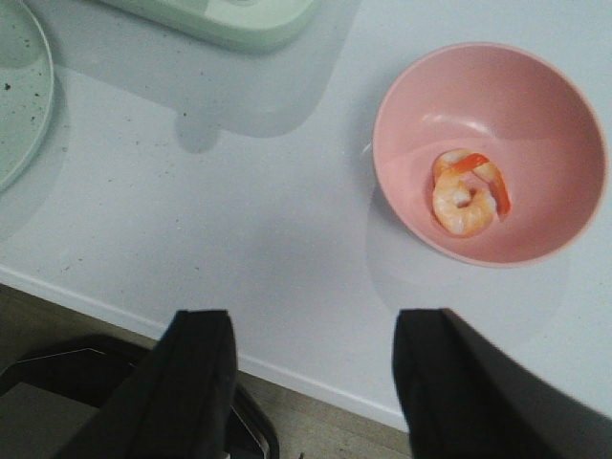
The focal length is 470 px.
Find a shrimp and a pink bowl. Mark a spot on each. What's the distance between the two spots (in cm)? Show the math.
Shrimp: pixel (464, 210), depth ≈ 30.2 cm
Pink bowl: pixel (491, 99), depth ≈ 30.6 cm
Difference in the image plane ≈ 7.4 cm
Depth difference = 30.6 − 30.2 = 0.4 cm
Total distance = √(difference in the image plane² + depth difference²) = √(7.4² + 0.4²) = 7.4 cm
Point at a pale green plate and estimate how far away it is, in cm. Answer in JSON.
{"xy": [26, 66], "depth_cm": 32.0}
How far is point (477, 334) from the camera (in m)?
0.094
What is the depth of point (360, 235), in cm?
31.5
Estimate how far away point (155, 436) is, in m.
0.073
